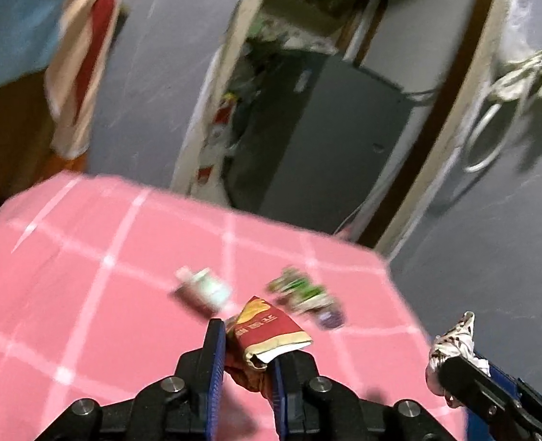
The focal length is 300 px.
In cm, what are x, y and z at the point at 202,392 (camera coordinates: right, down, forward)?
(-1.9, 4.8, 7.0)

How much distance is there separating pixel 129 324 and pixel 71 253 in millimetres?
75

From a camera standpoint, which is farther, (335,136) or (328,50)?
(328,50)

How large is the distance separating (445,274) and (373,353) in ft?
2.548

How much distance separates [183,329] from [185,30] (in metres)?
0.565

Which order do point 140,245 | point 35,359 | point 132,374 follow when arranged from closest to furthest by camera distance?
point 35,359 < point 132,374 < point 140,245

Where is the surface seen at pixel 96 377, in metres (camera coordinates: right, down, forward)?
(-0.100, 0.089, 0.130)

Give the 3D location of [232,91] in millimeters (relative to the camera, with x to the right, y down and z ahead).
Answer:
(-201, -736, 1550)

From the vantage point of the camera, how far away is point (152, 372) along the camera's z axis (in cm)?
15.4

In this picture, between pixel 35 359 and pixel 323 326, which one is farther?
pixel 323 326

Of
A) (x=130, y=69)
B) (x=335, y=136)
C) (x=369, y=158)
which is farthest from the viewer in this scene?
(x=369, y=158)

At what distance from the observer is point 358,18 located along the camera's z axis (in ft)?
5.138

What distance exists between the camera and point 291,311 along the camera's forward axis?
26.8 cm

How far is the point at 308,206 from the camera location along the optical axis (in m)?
1.260

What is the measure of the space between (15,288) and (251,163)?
1265 mm

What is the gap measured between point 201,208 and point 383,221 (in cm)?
81.7

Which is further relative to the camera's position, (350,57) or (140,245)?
(350,57)

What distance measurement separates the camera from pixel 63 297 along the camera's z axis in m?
0.156

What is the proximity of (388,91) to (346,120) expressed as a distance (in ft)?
0.787

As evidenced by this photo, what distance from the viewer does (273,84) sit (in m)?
1.295

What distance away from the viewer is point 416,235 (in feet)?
3.163

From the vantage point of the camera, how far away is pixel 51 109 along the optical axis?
0.267 metres

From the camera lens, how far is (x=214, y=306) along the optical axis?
0.226 meters
